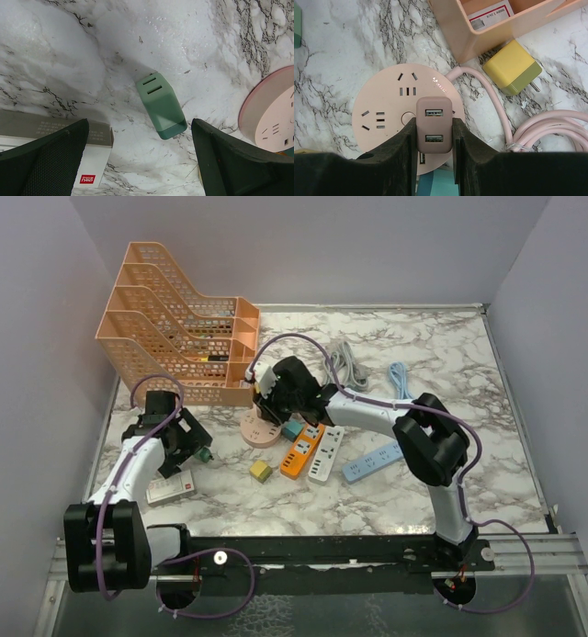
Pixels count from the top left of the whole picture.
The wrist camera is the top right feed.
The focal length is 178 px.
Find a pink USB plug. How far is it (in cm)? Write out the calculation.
Position in the image: (433, 122)
Endpoints: (434, 96), (434, 153)
Apparent size = 153 - 96 = 57 px
Physical size ≈ 3.9 cm
Depth = focal length · physical size / apparent size = 178 · 3.9 / 57 = 12.2 cm
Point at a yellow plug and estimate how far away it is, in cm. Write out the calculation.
Position in the image: (513, 67)
Endpoints: (499, 88), (533, 59)
Apparent size = √((533 - 499)² + (88 - 59)²) = 45 px
Physical size ≈ 4.4 cm
Depth = focal length · physical size / apparent size = 178 · 4.4 / 45 = 17.4 cm
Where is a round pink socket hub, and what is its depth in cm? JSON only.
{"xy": [385, 119], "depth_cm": 16.7}
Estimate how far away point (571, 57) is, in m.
0.206
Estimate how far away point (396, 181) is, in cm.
6.3
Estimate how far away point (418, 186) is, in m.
0.170
